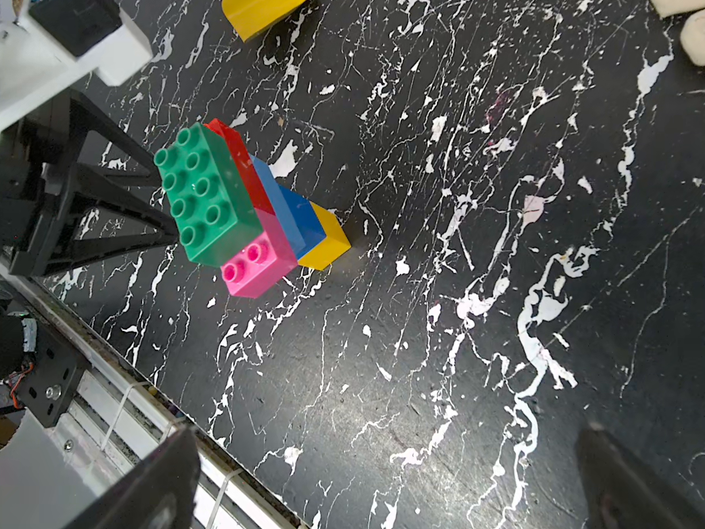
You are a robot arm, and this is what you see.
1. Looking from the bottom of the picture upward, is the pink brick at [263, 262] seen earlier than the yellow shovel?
yes
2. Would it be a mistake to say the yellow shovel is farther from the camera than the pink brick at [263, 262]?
no
